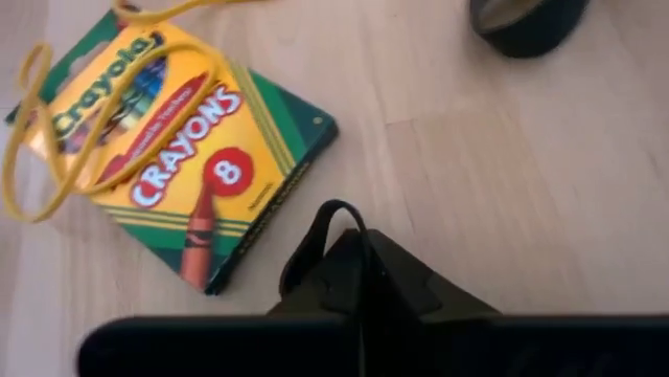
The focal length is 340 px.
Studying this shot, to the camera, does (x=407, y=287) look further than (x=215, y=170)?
No

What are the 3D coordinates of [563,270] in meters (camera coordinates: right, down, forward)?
(0.071, 0.026, 0.104)

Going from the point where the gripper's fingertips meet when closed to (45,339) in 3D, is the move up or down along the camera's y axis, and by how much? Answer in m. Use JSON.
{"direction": "down", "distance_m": 0.032}

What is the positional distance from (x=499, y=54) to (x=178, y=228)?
0.13 metres

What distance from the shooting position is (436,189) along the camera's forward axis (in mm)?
116

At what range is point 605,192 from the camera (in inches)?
4.33

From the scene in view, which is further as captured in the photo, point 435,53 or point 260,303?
point 435,53

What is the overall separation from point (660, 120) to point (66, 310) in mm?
213

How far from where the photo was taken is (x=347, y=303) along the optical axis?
0.202 feet

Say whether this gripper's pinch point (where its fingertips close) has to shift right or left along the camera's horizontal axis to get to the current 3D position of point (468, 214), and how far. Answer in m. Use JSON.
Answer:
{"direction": "right", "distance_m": 0.034}

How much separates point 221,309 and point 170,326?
0.08 meters

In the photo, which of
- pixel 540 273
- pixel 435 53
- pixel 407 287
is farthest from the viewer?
pixel 435 53

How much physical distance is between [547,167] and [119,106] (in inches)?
6.09

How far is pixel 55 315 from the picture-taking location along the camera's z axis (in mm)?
115

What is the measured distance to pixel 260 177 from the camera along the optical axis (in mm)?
111

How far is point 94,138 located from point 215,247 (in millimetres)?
63

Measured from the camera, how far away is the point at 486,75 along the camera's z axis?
0.417ft

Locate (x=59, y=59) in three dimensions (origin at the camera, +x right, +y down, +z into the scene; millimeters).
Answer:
(-123, -57, 151)

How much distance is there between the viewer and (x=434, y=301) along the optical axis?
0.06 meters

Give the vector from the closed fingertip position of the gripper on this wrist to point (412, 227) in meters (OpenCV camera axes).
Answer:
(0.016, -0.005, 0.003)

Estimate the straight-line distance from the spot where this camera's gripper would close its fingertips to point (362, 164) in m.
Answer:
0.03

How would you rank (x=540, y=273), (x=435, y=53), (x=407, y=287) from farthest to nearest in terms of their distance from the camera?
(x=435, y=53)
(x=540, y=273)
(x=407, y=287)

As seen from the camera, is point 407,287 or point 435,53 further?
point 435,53

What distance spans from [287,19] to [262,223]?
3.52 inches

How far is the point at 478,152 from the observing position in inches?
4.65

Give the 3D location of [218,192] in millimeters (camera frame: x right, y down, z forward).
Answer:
(-37, 2, 111)

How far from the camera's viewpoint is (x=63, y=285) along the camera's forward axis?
118 mm
